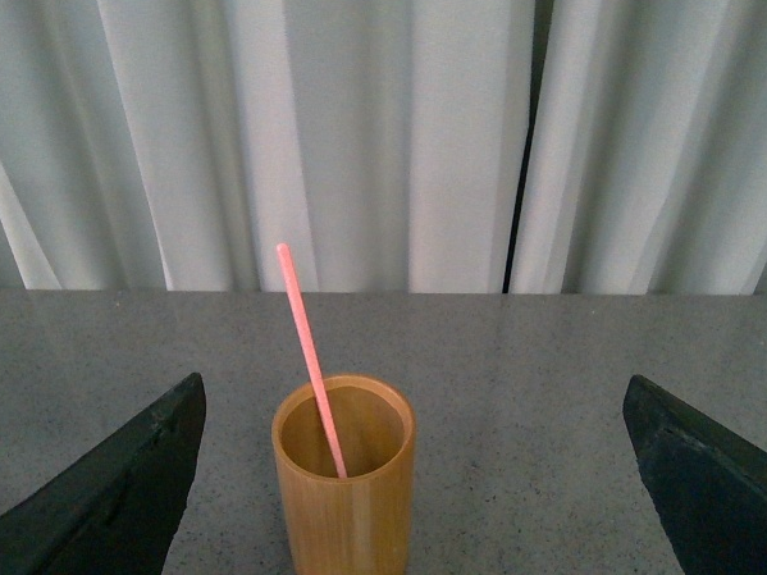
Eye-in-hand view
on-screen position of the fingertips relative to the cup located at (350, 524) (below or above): above
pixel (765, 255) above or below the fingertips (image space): above
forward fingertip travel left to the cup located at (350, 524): 3.6 in
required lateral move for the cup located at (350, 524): left
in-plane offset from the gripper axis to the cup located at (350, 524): left 0.6 in, down 7.1 in
